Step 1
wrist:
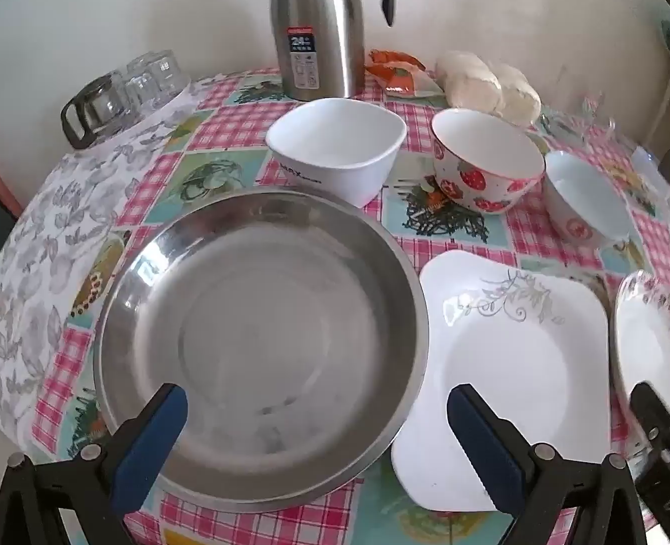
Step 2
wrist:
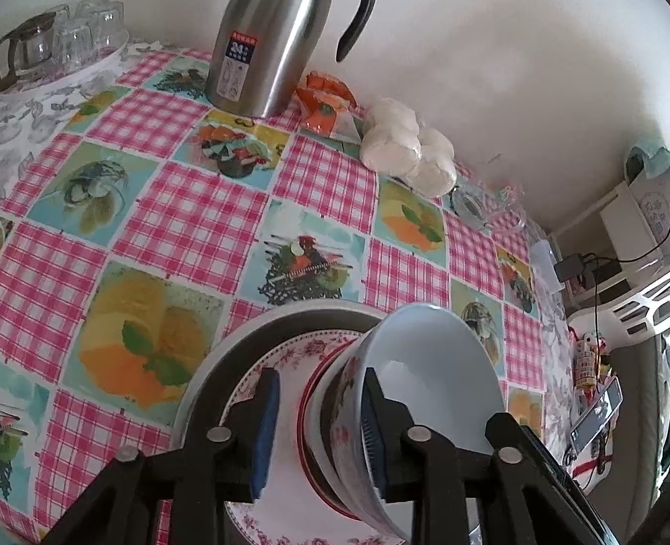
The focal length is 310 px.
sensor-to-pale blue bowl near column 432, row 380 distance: 0.160 metres.
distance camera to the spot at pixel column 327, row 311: 0.219 metres.
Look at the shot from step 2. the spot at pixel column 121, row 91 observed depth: 0.296 metres.
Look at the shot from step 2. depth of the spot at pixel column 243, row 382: 0.172 metres.
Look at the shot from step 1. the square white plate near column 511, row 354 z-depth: 0.188 metres.
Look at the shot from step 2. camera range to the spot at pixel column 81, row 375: 0.166 metres.
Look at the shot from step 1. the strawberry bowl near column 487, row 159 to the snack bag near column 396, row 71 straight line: 0.197 metres.
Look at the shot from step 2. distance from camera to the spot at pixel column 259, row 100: 0.350 metres.
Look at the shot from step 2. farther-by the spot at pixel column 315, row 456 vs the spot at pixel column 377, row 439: 0.039 metres.
